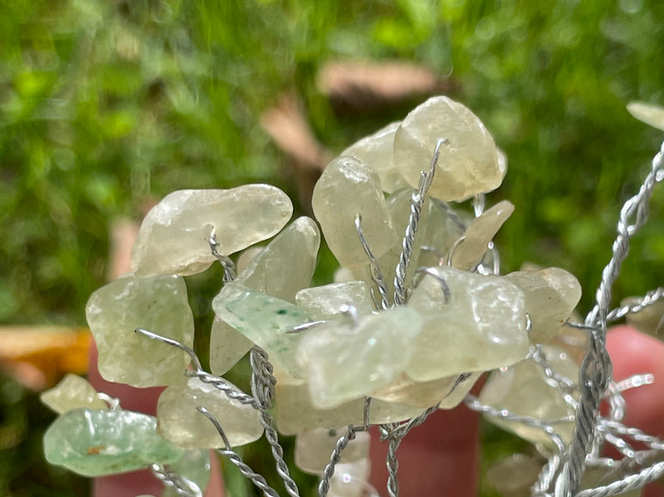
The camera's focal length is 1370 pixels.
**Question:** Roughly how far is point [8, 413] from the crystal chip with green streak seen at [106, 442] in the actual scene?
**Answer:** 93mm

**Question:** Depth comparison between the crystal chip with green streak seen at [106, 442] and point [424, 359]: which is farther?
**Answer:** the crystal chip with green streak seen at [106, 442]

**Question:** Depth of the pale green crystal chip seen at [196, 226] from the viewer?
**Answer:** 160mm

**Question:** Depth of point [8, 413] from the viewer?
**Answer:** 258mm

